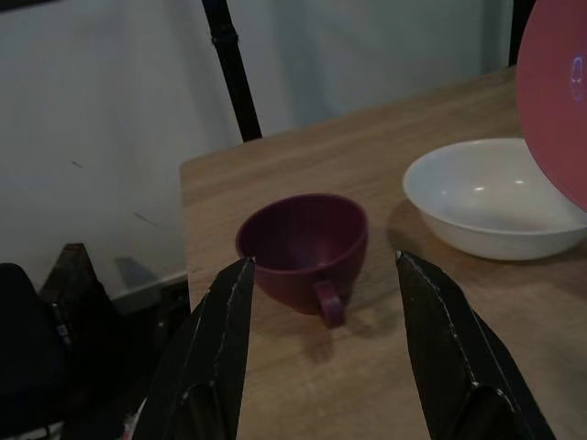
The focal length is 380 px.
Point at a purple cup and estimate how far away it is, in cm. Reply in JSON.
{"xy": [304, 242], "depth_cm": 30.6}
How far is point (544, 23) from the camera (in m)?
0.25
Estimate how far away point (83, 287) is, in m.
1.06
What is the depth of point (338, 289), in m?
0.25
